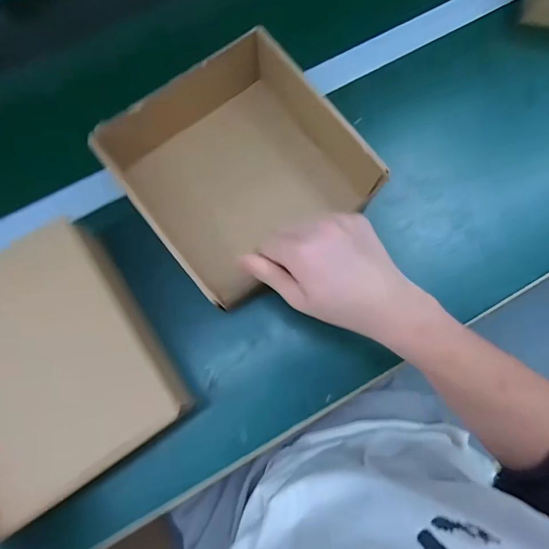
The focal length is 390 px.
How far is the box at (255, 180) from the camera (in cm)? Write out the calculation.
Endpoints: (120, 112), (254, 290)
Physical size ≈ 22.0 cm
Size in the image = √((254 - 120)² + (290 - 112)²) = 223 px
Distance = focal length · physical size / size in the image = 390 · 22.0 / 223 = 38.5 cm
